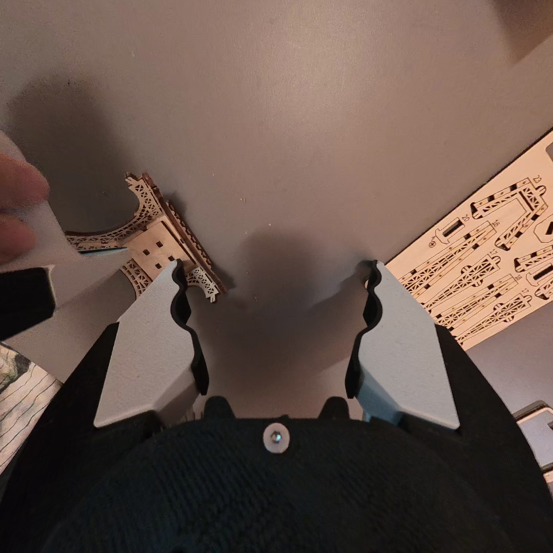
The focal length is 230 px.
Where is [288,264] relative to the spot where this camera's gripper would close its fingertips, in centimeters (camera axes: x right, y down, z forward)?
(0.8, 0.7, 0.1)

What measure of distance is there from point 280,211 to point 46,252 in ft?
0.348

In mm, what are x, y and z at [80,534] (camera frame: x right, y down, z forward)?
(-32, 42, 38)

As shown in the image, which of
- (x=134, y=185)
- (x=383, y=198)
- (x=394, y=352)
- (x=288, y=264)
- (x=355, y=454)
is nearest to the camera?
(x=355, y=454)

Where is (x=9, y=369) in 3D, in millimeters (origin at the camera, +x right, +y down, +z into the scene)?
(-269, 94, 233)

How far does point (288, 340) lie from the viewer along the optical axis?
17.7 cm

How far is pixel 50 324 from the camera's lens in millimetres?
186

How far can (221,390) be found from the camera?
0.665 ft

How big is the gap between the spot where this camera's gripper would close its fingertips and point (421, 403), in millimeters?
111

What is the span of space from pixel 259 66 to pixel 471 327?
0.667 feet

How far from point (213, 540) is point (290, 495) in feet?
0.045

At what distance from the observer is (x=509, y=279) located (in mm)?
144

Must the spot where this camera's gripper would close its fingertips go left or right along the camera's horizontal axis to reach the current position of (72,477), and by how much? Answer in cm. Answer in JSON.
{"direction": "left", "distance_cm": 4.1}

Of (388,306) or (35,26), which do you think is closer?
(388,306)

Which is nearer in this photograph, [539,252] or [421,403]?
[421,403]

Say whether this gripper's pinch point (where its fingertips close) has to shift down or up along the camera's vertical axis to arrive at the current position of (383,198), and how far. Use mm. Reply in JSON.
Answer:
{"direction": "up", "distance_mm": 30}

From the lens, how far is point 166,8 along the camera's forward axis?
107mm

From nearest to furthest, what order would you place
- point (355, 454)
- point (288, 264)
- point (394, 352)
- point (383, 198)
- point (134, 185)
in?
point (355, 454), point (394, 352), point (134, 185), point (383, 198), point (288, 264)

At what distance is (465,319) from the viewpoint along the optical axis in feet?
0.517

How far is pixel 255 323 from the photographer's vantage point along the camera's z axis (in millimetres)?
173

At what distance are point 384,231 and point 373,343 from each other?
0.088 metres

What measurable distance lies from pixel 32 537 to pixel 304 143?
156 millimetres

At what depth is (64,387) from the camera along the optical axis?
6.3 centimetres

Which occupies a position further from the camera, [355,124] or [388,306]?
[355,124]

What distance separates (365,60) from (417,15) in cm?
2.5

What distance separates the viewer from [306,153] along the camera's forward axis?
5.00 inches

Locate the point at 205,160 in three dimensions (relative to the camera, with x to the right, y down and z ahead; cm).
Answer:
(-4.0, -6.6, 13.2)
